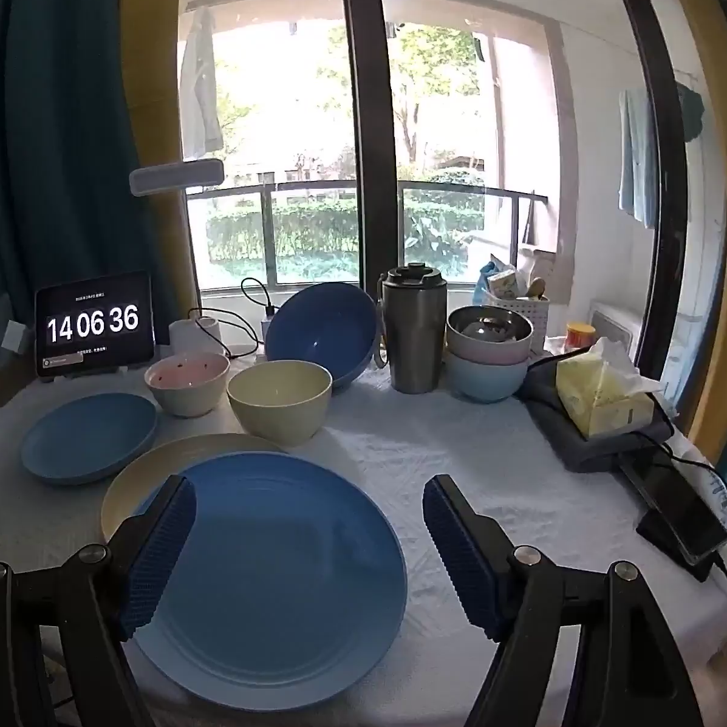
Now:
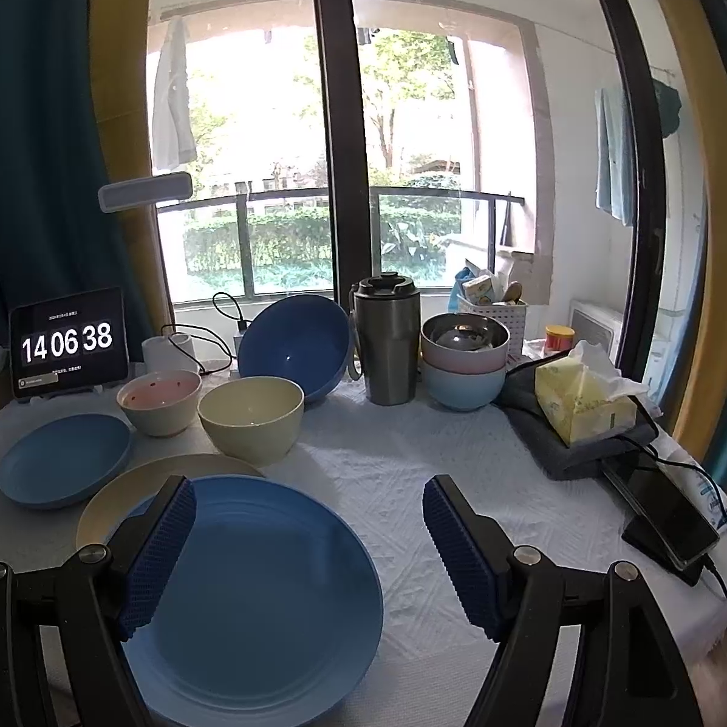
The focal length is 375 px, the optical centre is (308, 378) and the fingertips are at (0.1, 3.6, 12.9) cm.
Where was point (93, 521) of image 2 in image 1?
[117, 498]
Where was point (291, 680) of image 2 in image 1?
[313, 655]
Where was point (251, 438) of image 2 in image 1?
[279, 418]
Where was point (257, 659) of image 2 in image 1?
[280, 634]
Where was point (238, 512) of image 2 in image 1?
[267, 488]
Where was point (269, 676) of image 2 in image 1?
[291, 651]
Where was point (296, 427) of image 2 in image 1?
[322, 411]
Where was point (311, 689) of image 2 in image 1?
[329, 667]
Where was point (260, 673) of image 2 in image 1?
[281, 648]
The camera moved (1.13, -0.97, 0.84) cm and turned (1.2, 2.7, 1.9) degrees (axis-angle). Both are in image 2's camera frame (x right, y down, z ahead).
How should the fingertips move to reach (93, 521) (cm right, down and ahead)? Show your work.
Match in image 1: (117, 498)
Lens distortion: too large to triangulate
Depth by eye ≈ 27.9 cm
Right of the camera ≈ -19.4 cm
Down from the camera ≈ 12.9 cm
From the fingertips = (right, down, depth) - fingertips = (-19.4, 12.9, 27.9) - (0.1, 3.6, 12.9) = (-19.5, 9.3, 15.0) cm
If I closed now, would that point be between the fingertips? no
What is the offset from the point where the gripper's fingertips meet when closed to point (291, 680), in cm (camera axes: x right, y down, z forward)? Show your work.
Match in image 1: (313, 655)
Lens distortion: too large to triangulate
Depth by eye ≈ 17.5 cm
Right of the camera ≈ -1.1 cm
Down from the camera ≈ 18.6 cm
From the fingertips = (right, down, depth) - fingertips = (-1.1, 18.6, 17.5) - (0.1, 3.6, 12.9) = (-1.2, 15.0, 4.6) cm
If I closed now, would that point be between the fingertips? no
